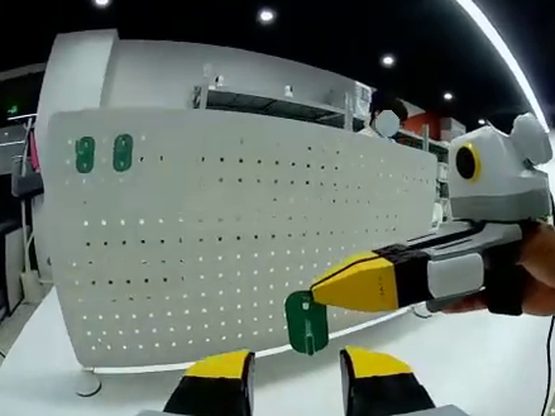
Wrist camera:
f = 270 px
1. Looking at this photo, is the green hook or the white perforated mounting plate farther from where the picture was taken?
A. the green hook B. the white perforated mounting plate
B
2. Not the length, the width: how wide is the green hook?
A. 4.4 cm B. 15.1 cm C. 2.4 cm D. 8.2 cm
C
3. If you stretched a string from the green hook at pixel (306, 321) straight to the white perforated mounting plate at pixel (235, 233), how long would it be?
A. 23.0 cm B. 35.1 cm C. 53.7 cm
A
